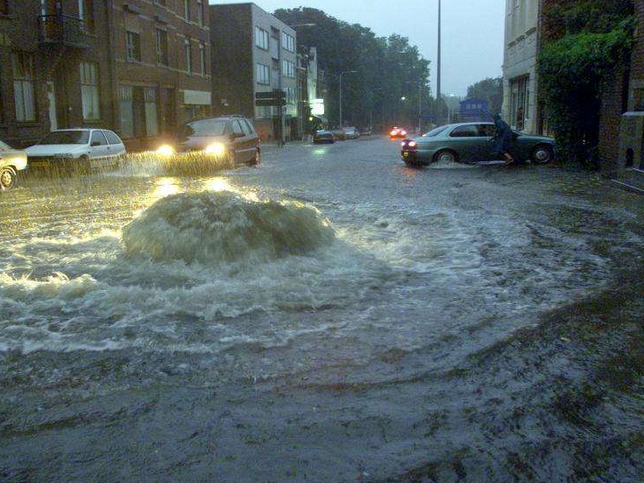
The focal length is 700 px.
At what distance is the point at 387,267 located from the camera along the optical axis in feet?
23.7

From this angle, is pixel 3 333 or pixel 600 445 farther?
pixel 3 333

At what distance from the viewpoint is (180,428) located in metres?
3.57

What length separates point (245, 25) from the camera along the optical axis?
58595mm

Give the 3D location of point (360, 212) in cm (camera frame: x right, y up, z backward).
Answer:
(64, 48, -1156)

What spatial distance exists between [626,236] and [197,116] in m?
38.4

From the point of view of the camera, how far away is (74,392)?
4057 millimetres

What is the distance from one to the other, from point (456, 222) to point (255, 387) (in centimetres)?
685

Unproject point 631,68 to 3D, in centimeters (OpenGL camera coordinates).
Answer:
(677, 378, -1530)

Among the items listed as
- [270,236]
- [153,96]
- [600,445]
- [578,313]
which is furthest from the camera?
[153,96]

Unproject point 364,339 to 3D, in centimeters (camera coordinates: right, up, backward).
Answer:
(31, -70, -497)

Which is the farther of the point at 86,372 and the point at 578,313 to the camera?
the point at 578,313

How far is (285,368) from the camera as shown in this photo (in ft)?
14.5

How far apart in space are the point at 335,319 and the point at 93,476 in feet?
8.68

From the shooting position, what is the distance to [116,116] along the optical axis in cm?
3107

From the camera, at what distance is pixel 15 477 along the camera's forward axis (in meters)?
3.11

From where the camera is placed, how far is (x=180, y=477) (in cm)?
309

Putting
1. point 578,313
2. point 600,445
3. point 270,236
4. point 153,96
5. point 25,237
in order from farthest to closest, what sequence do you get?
point 153,96
point 25,237
point 270,236
point 578,313
point 600,445

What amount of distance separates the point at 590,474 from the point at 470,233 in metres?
6.45

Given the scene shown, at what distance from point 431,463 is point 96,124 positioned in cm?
2921

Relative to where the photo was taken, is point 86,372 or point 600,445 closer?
point 600,445

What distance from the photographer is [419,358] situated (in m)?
4.58

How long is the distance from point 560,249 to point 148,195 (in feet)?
29.2
